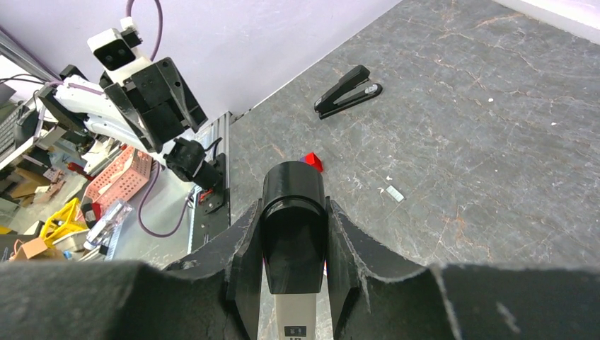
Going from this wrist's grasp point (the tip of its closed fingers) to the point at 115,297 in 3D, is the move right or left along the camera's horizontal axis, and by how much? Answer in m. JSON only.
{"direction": "left", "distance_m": 0.017}

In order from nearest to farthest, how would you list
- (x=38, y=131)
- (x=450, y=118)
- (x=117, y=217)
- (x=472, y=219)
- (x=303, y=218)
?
1. (x=303, y=218)
2. (x=472, y=219)
3. (x=450, y=118)
4. (x=38, y=131)
5. (x=117, y=217)

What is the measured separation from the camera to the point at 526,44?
507 mm

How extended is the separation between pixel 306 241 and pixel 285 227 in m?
0.013

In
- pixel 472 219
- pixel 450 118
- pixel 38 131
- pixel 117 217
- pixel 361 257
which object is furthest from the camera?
pixel 117 217

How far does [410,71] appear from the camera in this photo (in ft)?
2.071

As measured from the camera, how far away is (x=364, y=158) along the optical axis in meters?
0.570

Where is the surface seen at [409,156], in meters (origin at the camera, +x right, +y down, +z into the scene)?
(0.187, -0.024, 0.516)

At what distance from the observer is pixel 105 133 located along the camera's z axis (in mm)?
687

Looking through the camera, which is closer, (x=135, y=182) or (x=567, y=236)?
(x=567, y=236)

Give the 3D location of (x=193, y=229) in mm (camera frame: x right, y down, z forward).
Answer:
(-259, 143, 753)

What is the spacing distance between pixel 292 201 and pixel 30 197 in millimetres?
6428

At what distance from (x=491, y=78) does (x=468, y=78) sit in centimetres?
3.6

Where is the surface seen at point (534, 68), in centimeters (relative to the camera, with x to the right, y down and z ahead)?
(36.9, -16.0, 47.4)

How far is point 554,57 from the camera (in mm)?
465

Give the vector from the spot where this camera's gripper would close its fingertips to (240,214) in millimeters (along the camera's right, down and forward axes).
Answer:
(-129, 80, 538)

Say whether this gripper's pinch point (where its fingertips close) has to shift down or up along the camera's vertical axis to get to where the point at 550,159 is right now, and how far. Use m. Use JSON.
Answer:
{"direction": "up", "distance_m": 0.031}

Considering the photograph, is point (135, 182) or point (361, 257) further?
point (135, 182)

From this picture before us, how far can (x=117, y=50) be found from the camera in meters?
0.403

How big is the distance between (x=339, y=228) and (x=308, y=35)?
2.942ft

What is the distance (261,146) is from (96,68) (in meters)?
0.520

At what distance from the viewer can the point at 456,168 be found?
0.455 meters

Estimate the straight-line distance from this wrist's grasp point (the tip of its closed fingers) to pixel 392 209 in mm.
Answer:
364

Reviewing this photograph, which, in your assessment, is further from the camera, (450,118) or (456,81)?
(456,81)

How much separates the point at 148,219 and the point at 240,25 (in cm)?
62.8

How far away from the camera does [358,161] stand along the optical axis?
0.575m

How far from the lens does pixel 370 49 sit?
29.92 inches
